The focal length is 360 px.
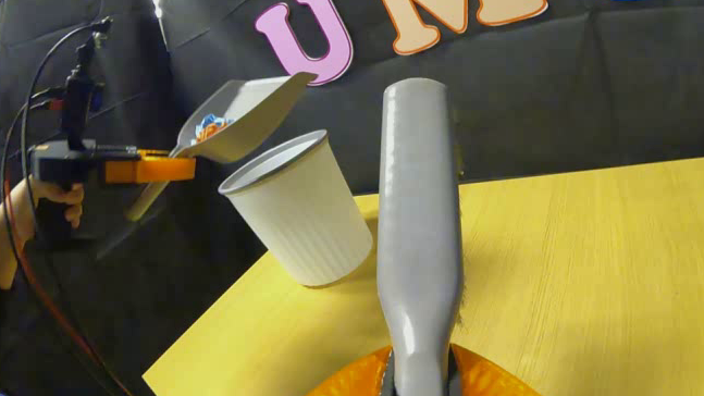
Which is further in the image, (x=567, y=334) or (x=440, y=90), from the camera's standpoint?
(x=567, y=334)

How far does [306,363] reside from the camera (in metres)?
0.458

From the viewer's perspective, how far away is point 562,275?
0.408 meters

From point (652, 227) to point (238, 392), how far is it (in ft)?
2.259

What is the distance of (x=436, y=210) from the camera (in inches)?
4.93

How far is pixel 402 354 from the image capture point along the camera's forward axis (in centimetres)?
10.5

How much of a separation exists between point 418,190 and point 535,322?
34.2 centimetres

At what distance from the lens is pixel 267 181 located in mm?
533

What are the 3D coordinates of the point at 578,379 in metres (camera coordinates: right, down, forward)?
(0.220, 0.205, 0.261)

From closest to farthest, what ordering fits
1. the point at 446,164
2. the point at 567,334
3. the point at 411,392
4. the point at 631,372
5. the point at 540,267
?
1. the point at 411,392
2. the point at 446,164
3. the point at 631,372
4. the point at 567,334
5. the point at 540,267

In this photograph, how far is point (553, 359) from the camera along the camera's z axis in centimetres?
29.9

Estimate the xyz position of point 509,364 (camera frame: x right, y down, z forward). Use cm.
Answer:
(16.5, 20.5, 32.1)

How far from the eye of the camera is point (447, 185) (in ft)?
0.426

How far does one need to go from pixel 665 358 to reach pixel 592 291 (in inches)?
5.84

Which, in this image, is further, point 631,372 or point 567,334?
point 567,334

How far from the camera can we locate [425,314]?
4.28 inches

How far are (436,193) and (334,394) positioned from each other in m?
0.088

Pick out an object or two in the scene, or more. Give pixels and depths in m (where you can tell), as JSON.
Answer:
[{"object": "grey broom handle", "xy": [419, 221], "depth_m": 0.124}, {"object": "dustpan", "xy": [243, 114]}, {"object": "yellow wooden table", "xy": [647, 308]}, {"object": "bin", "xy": [305, 215]}]
